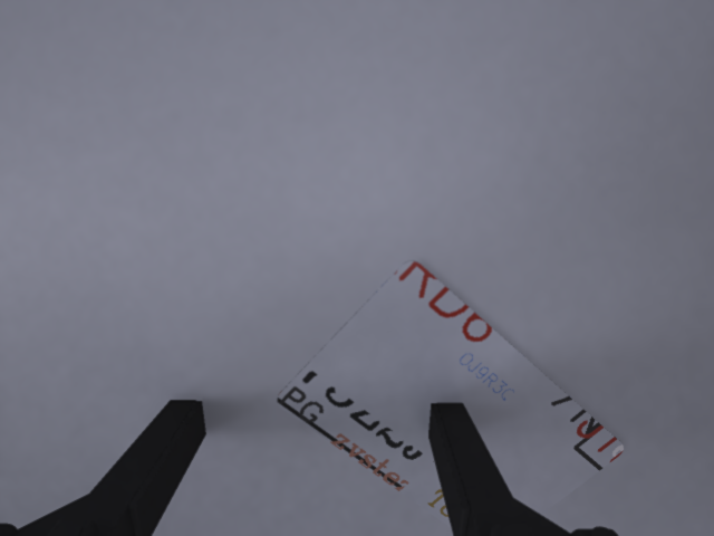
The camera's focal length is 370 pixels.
depth of the card near (446, 363): 9.7 cm.
end effector centering move for the card near (446, 363): 3.4 cm to the right, 1.7 cm up.
